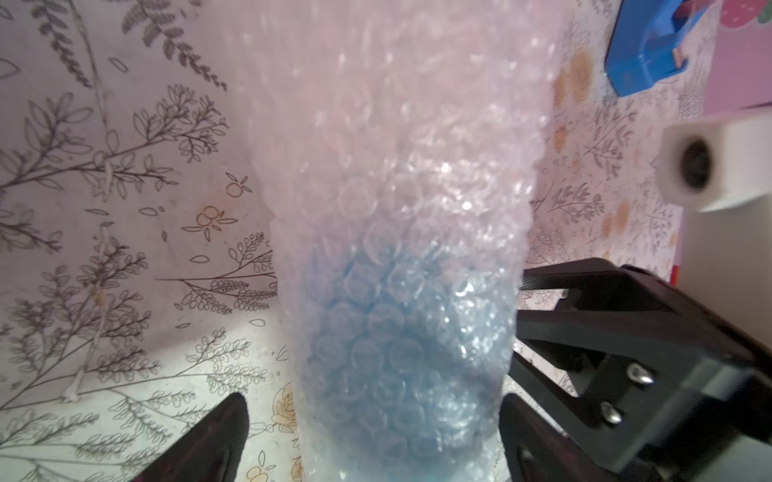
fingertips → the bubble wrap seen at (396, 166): 76 millimeters
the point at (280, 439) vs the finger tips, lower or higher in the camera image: lower
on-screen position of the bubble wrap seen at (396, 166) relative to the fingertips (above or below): above
